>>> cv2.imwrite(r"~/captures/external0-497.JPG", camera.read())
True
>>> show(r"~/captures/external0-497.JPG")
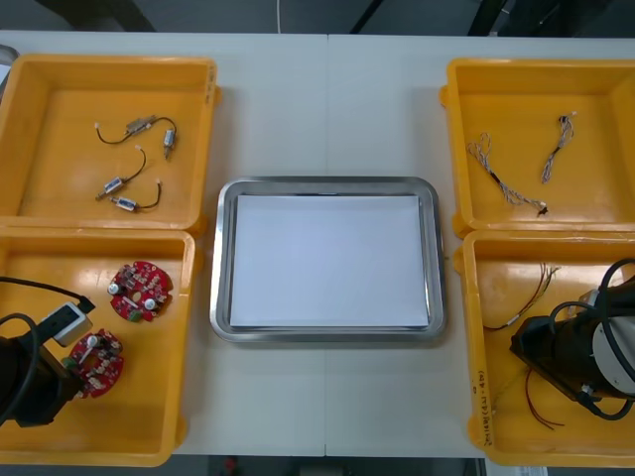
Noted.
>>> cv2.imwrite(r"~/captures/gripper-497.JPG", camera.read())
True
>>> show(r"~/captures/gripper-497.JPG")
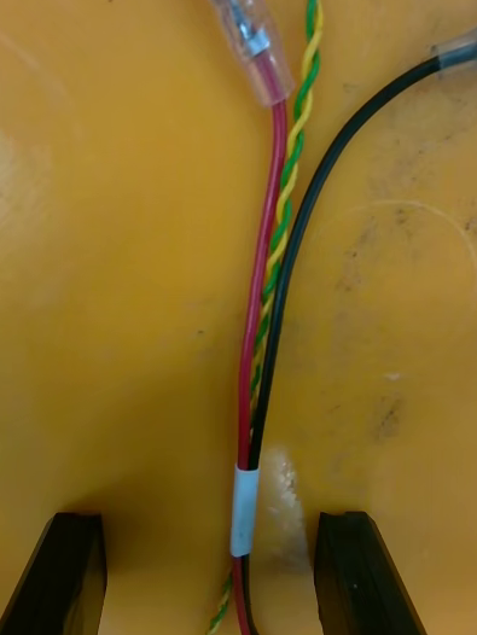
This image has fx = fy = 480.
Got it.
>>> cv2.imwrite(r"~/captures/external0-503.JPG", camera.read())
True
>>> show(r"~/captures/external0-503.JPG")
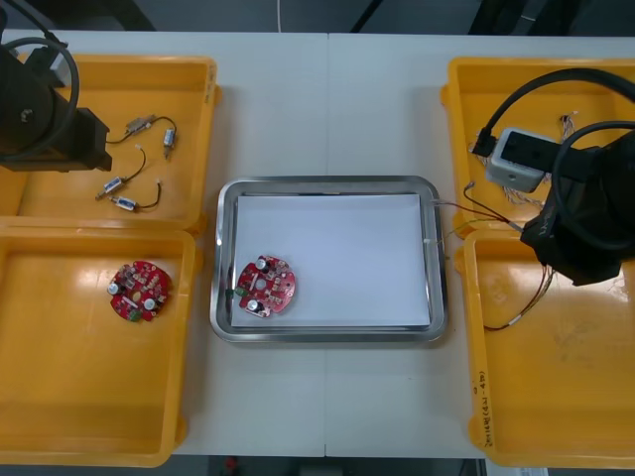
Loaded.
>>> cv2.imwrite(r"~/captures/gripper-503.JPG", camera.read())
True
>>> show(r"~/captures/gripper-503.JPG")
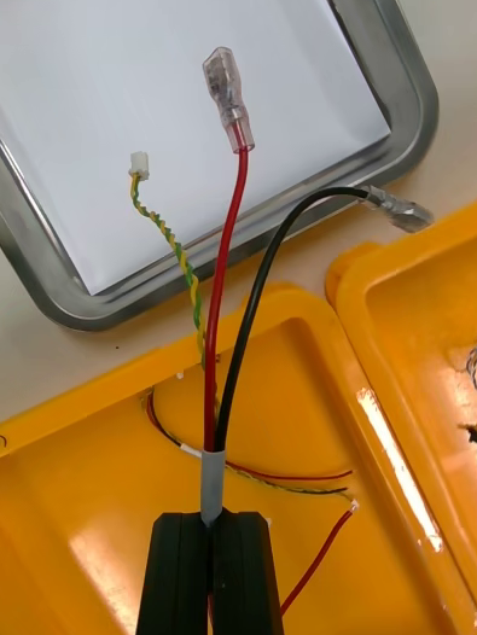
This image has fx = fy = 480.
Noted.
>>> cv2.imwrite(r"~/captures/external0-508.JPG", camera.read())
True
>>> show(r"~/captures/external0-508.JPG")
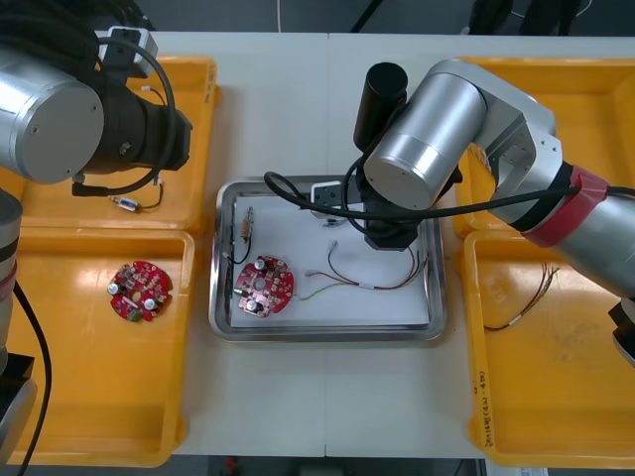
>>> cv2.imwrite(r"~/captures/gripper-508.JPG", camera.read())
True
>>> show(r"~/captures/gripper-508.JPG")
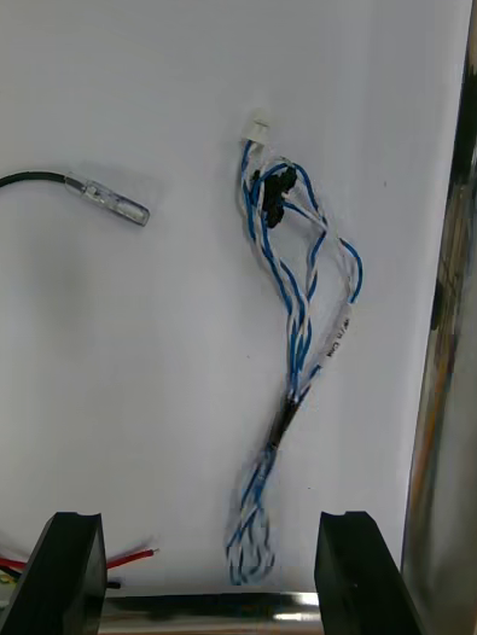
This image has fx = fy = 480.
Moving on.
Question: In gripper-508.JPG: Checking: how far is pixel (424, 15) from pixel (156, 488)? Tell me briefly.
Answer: About 153mm.

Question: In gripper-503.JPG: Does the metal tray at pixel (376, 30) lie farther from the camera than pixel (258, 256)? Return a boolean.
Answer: false

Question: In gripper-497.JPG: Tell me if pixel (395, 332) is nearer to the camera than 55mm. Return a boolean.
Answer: false

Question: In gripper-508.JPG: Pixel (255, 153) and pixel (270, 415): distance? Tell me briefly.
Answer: Just about 78mm.

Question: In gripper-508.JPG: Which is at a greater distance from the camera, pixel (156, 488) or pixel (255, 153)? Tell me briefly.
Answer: Pixel (156, 488).

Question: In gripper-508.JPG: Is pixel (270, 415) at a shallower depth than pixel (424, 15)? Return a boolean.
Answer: false

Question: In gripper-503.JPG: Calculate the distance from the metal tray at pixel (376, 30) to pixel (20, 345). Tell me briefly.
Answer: Around 294mm, point to point.

